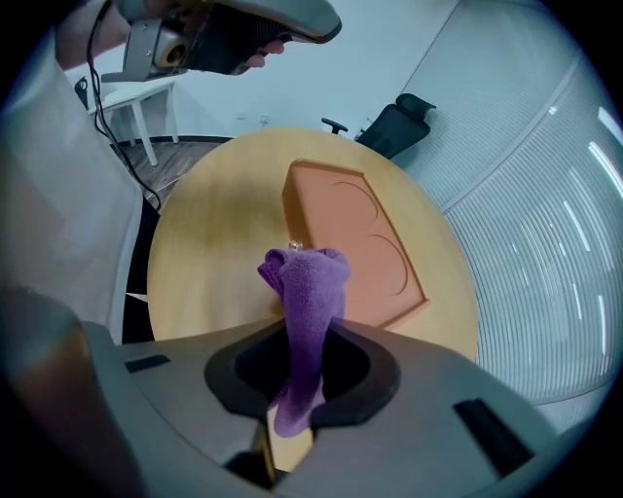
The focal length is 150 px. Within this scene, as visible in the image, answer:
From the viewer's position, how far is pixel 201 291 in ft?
0.510

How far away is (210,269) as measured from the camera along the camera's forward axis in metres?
0.172

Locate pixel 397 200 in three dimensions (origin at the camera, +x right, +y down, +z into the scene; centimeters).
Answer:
(29.4, -15.3, 44.4)

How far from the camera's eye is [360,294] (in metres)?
0.151

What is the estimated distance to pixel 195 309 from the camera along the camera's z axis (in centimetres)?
14.3

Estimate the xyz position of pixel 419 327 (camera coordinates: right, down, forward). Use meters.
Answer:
(0.223, 0.168, 0.240)

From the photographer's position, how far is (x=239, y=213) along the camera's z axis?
0.228 m

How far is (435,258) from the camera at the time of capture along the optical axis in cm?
37.4

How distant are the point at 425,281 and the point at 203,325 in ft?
1.461

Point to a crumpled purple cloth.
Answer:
(306, 291)

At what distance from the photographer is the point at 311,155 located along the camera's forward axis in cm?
39.7

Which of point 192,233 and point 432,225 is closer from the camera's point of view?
point 192,233

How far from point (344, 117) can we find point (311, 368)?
6.577ft

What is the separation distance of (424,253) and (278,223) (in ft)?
1.324

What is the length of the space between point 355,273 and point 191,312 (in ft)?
0.661

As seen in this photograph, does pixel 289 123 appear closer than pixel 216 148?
No

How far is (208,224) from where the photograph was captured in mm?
200

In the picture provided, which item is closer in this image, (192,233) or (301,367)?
(301,367)
